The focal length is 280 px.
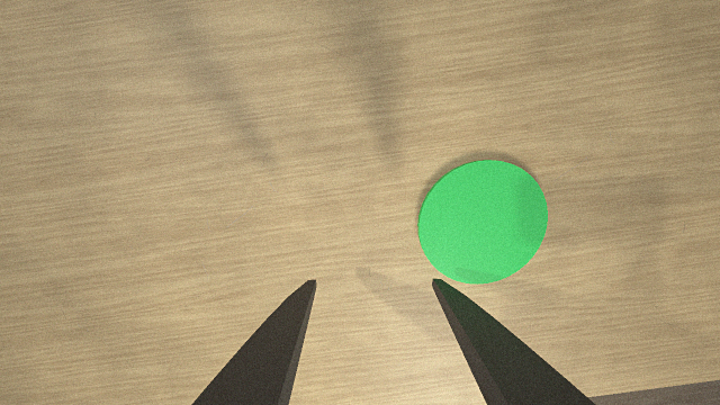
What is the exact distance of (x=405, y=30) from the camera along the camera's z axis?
163 mm

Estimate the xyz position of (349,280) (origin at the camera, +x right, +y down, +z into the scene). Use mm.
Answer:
(-8, 55, 197)

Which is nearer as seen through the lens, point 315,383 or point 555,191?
point 555,191

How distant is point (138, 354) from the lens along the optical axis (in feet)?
0.681

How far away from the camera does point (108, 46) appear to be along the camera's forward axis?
0.162m

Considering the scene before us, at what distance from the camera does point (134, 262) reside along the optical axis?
191mm

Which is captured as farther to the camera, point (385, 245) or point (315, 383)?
point (315, 383)

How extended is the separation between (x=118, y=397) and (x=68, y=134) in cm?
19.8

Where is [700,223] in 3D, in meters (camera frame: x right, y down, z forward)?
(0.235, 0.014, 0.193)

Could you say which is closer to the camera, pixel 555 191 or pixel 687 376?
pixel 555 191

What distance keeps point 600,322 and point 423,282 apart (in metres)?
0.139

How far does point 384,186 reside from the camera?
18.3 centimetres

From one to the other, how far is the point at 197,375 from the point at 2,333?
0.459 feet

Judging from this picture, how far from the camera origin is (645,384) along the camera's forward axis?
22.2cm

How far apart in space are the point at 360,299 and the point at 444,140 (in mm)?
125

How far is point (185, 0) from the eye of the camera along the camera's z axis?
0.157 metres

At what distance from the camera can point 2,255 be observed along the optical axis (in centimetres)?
18.8
